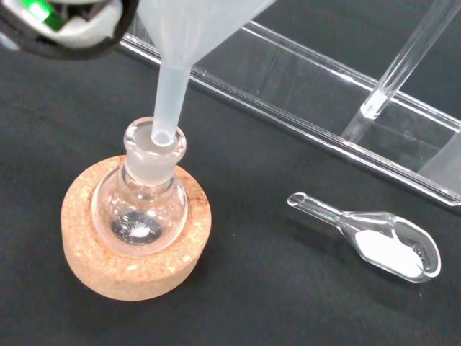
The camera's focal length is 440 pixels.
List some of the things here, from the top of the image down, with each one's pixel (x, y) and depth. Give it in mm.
1. glass tube: [441, 12], 294 mm
2. glass round-bottom flask: [140, 207], 219 mm
3. white powder: [140, 231], 225 mm
4. glass weighing funnel: [390, 242], 290 mm
5. white powder: [376, 246], 290 mm
6. cork ring stand: [110, 272], 216 mm

